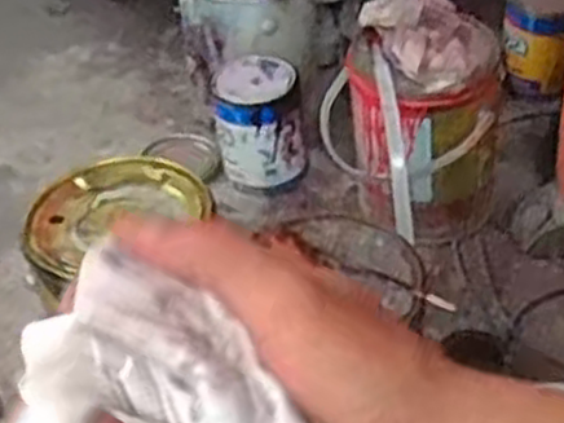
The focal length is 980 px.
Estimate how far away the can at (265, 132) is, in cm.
118.3
